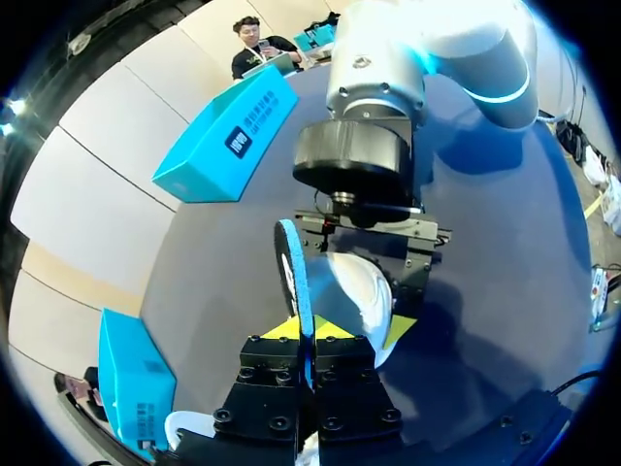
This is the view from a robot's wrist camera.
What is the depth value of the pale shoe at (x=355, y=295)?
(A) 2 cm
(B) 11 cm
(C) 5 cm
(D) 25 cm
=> B
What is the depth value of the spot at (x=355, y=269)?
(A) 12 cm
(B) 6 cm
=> A
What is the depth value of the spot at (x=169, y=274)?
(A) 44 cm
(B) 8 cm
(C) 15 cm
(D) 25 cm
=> A
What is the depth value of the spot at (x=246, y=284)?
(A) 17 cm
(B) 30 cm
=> B
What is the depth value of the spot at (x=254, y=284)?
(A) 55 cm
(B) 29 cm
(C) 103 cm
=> B
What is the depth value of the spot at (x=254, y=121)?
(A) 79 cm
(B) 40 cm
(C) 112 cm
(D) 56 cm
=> B
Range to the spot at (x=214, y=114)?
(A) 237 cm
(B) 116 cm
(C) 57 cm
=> C
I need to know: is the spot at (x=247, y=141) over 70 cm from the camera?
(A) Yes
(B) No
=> B
